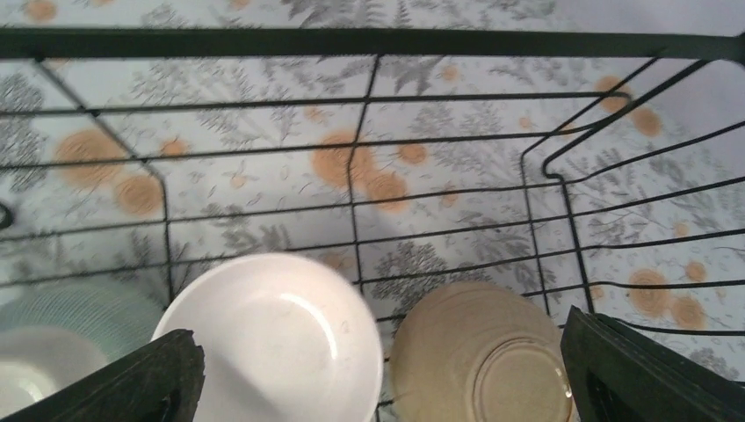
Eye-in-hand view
the dish rack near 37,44 forward distance from tips along the gripper's pointing direction: 5.0 cm
the tan bowl near 477,367 forward distance from tips along the gripper's pointing direction: 7.0 cm
the small glossy white round bowl near 278,316 forward distance from tips along the gripper's pointing direction: 10.3 cm
Fingers up or down in cam image for the tan bowl near 477,367: down
